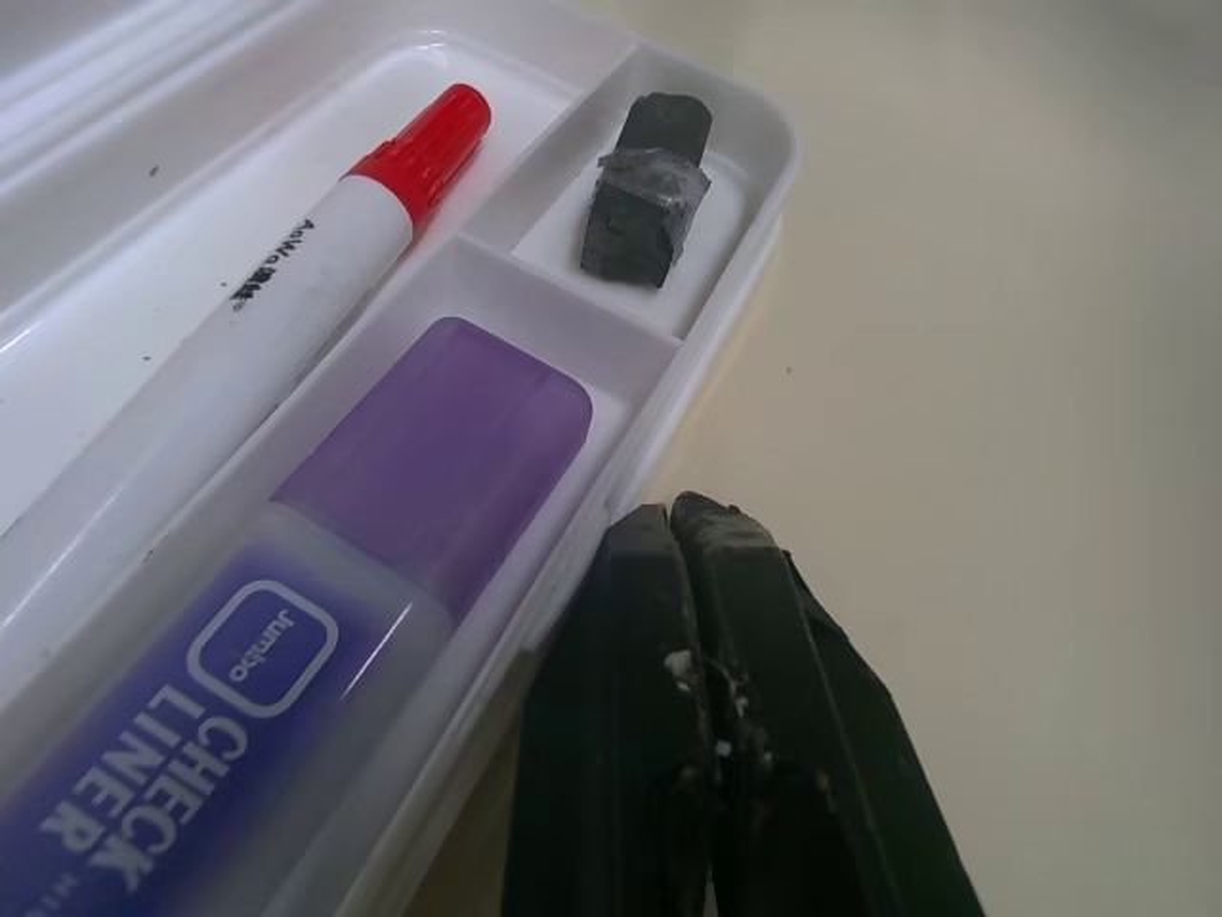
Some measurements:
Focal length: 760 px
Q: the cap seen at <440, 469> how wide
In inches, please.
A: 1.0 inches or so.
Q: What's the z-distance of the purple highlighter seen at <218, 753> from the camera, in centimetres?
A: 6.6 centimetres, roughly.
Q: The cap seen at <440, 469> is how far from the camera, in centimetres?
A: Looks like 8.8 centimetres.
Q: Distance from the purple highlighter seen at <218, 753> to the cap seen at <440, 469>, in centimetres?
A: Roughly 3.7 centimetres.
